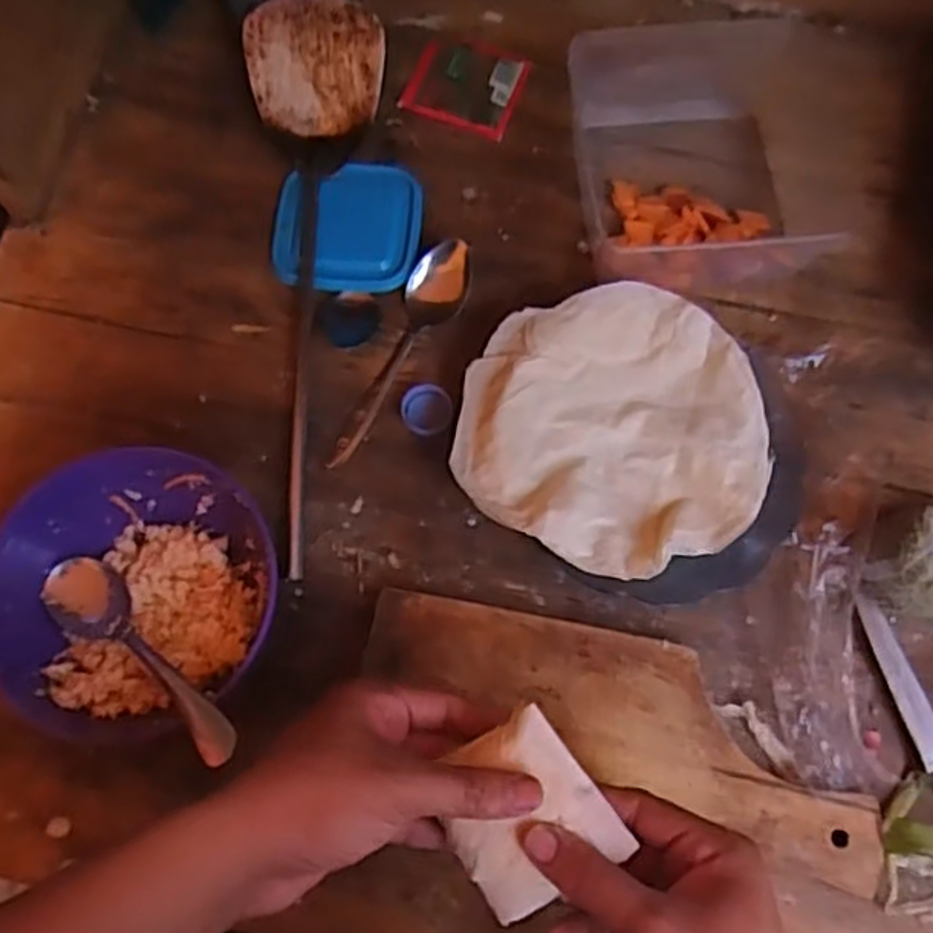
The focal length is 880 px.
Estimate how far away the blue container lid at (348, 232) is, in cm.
60.5
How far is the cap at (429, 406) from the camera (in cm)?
56.8
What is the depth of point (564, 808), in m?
0.383
